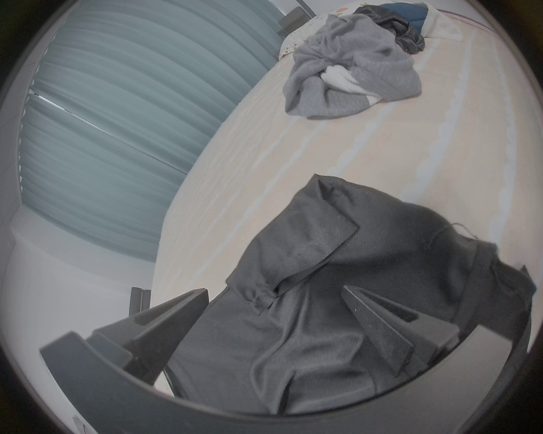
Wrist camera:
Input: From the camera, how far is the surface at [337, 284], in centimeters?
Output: about 10.2cm
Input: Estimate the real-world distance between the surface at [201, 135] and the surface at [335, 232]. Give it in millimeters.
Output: about 1394mm
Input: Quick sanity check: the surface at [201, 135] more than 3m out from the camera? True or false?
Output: false
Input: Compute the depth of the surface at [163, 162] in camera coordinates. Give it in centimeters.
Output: about 111.6cm
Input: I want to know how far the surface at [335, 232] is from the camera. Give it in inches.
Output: about 4.5in
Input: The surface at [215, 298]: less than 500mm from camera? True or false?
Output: true
